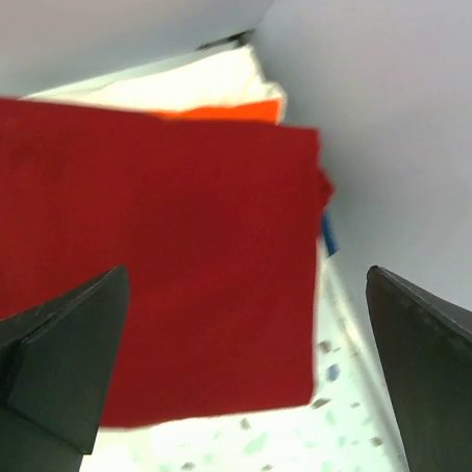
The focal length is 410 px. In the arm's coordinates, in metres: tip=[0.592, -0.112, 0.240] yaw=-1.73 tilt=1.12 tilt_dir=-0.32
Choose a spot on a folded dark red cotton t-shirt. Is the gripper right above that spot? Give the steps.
Folded dark red cotton t-shirt: at (174, 274)
Spot straight below the gripper: (179, 296)
Offset right in the picture ≈ -0.004 m
Offset up in the picture ≈ 0.014 m
Picture right, in the arm's axes = (cos(yaw), sin(yaw)) = (cos(-1.73), sin(-1.73)) = (-0.159, -0.987)
Picture up, in the arm's axes = (-sin(yaw), cos(yaw)) = (0.987, -0.159)
Move = offset right · picture right + offset up · picture up = -0.004 · (-0.159, -0.987) + 0.014 · (0.987, -0.159) = (0.014, 0.002) m
New position = tip + move = (0.592, -0.112) + (0.014, 0.002) = (0.606, -0.110) m
Distance to move = √(0.014² + 0.002²) = 0.014 m
Lined up (within 0.02 m)? 0.014 < 0.02, so yes
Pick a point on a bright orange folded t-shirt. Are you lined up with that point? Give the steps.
Bright orange folded t-shirt: at (221, 109)
Spot straight below the gripper: (179, 296)
Offset right in the picture ≈ 0.025 m
Offset up in the picture ≈ 0.142 m
Picture right, in the arm's axes = (cos(yaw), sin(yaw)) = (cos(-1.73), sin(-1.73)) = (-0.159, -0.987)
Picture up, in the arm's axes = (-sin(yaw), cos(yaw)) = (0.987, -0.159)
Move = offset right · picture right + offset up · picture up = 0.025 · (-0.159, -0.987) + 0.142 · (0.987, -0.159) = (0.136, -0.047) m
New position = tip + move = (0.592, -0.112) + (0.136, -0.047) = (0.728, -0.159) m
Distance to move = √(0.136² + (-0.047)²) = 0.144 m
Lined up (within 0.02 m)? 0.144 ≥ 0.02, so no
